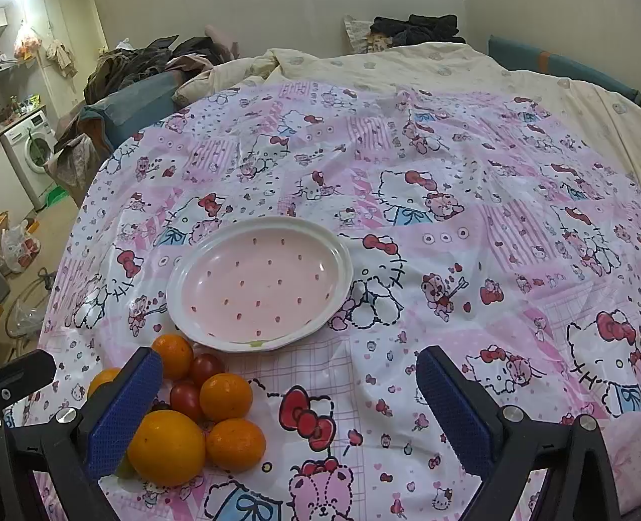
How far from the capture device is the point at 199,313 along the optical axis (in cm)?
30.3

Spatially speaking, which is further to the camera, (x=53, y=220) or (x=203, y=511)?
(x=53, y=220)

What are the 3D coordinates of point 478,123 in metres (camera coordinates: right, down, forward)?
(0.355, -0.298, 0.571)

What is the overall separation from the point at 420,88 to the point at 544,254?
0.774m

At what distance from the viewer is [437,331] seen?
27.3 centimetres

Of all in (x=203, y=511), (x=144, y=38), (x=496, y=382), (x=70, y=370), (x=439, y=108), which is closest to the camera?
(x=203, y=511)

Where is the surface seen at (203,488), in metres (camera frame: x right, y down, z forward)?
(-0.082, 0.172, 0.174)

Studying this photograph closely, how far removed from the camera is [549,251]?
0.297 m

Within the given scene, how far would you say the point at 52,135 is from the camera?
1850 mm

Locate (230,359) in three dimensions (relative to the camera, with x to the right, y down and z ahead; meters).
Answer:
(-0.082, 0.091, 0.267)

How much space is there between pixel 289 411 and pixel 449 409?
0.572 feet

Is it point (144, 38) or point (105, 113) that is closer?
point (105, 113)

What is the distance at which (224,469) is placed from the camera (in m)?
0.185

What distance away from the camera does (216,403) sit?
0.212m

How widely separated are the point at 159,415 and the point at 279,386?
10.2 centimetres

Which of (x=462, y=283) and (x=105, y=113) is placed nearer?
(x=462, y=283)

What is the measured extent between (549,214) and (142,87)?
86.6 centimetres

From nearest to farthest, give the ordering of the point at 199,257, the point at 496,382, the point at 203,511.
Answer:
the point at 203,511 < the point at 496,382 < the point at 199,257

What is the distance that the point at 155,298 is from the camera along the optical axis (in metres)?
0.315

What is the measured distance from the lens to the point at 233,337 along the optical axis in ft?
0.926

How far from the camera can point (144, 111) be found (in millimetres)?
586

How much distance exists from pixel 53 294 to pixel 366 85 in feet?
3.166

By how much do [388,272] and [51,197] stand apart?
115.67 inches
